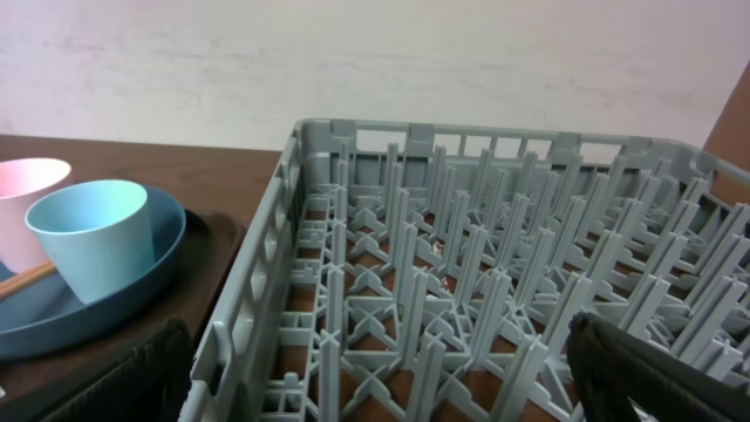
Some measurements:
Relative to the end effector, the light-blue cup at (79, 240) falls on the left.
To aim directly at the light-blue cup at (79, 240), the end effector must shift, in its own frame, down.
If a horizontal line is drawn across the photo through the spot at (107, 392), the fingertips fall above it.
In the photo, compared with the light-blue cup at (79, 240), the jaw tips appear lower.
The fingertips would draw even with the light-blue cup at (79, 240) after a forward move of 0.152 m.
